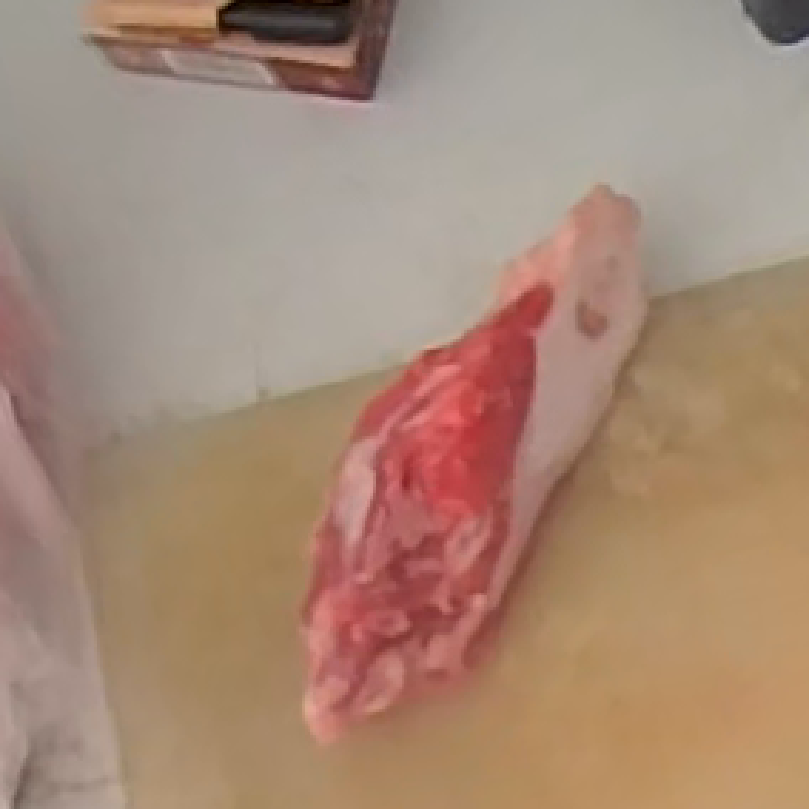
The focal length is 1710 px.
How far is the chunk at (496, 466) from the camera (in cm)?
48.5
